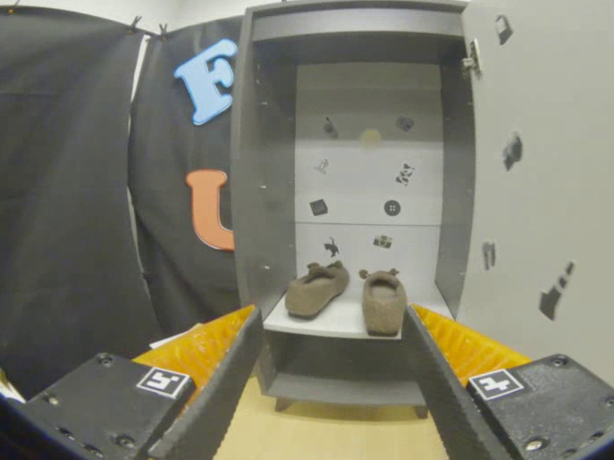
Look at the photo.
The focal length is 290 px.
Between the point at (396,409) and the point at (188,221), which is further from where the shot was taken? The point at (188,221)
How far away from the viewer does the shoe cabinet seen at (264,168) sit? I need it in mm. 507 millimetres
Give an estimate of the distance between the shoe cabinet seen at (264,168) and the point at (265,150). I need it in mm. 37 millimetres
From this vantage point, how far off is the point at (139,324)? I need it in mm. 976 millimetres
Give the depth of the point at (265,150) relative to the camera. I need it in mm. 501 millimetres
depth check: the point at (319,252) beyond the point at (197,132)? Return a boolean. False
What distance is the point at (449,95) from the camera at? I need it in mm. 516 millimetres
